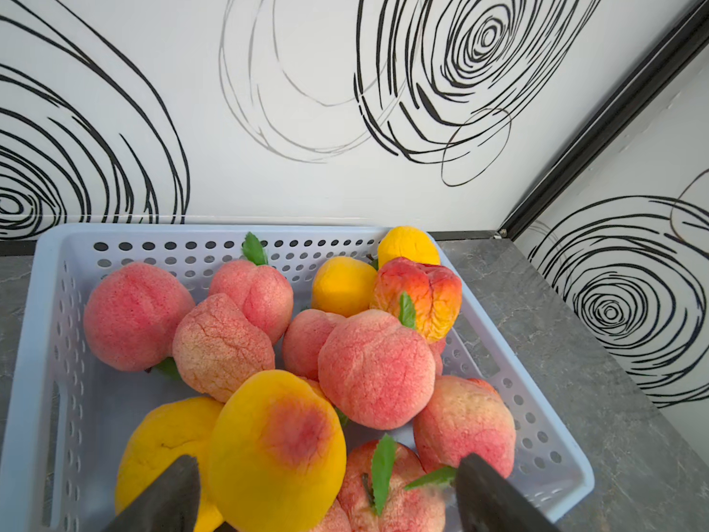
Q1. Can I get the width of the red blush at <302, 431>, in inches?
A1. around 1.1 in

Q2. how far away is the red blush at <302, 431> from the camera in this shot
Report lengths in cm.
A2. around 14.6 cm

